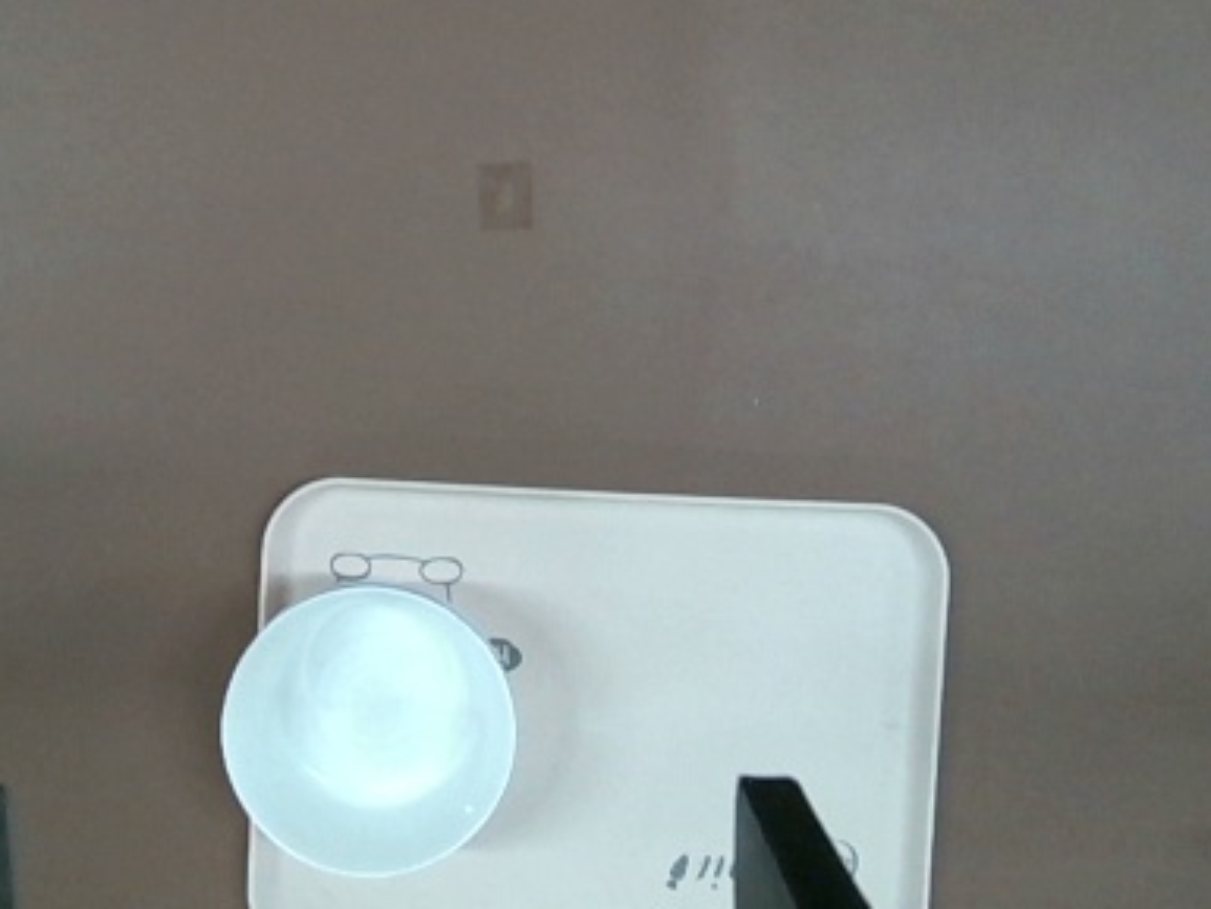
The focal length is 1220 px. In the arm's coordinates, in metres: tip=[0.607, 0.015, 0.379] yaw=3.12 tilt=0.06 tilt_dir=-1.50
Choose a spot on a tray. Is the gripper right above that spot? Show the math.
Tray: pixel (762, 677)
Going straight down, the gripper lands at: (440, 455)
Offset right in the picture ≈ 0.143 m
Offset up in the picture ≈ -0.103 m
Picture right, in the arm's axes = (cos(yaw), sin(yaw)) = (cos(3.12), sin(3.12)) = (-1.000, 0.022)
Picture up, in the arm's axes = (-sin(yaw), cos(yaw)) = (-0.022, -1.000)
Move = offset right × picture right + offset up × picture up = 0.143 × (-1.000, 0.022) + (-0.103) × (-0.022, -1.000) = (-0.141, 0.106) m
Target = tip + move = (0.607, 0.015) + (-0.141, 0.106) = (0.466, 0.121) m
Distance to move = √((-0.141)² + 0.106²) = 0.176 m
Lined up (within 0.02 m)? 0.176 ≥ 0.02, so no
